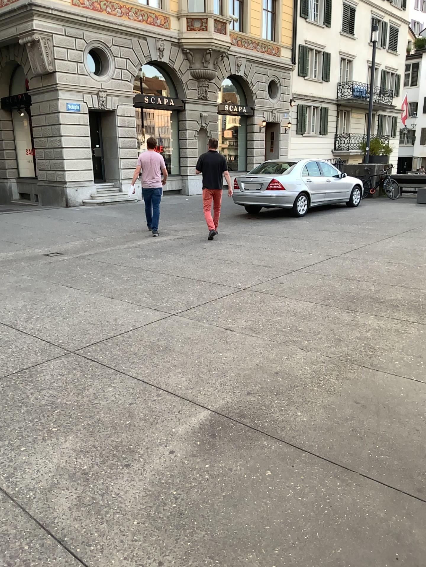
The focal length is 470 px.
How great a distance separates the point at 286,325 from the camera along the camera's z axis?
4168 millimetres

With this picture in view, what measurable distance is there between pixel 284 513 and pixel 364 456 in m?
0.58

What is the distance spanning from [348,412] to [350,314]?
179cm

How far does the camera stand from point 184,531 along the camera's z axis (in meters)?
1.89

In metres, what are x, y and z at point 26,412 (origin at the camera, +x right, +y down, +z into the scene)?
(-1.11, 0.77, 2.81)

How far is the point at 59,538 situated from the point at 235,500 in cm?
73

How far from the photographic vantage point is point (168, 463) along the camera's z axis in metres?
2.32

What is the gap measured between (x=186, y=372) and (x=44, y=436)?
106cm

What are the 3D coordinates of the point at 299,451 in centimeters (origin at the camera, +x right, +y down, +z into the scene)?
(43, 86, 238)

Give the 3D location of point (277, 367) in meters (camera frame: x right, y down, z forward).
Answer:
(0.45, 0.61, 3.33)

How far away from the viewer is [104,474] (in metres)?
2.25

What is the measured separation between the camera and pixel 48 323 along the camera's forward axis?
434 centimetres

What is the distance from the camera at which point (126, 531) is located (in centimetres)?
190

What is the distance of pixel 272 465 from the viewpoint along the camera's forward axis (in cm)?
228

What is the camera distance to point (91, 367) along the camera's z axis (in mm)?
3396

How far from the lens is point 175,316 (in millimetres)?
4465

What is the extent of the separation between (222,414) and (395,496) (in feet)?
3.37

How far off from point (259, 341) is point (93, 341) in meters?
1.37
